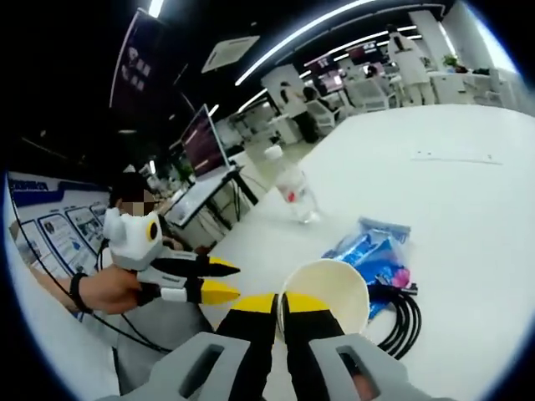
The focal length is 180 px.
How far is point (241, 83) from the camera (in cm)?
400.3
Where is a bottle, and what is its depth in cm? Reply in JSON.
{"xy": [290, 183], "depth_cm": 33.7}
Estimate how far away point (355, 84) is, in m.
2.006
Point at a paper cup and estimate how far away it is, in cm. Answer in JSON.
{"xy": [329, 280], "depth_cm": 12.0}
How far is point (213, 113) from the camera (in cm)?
426.3
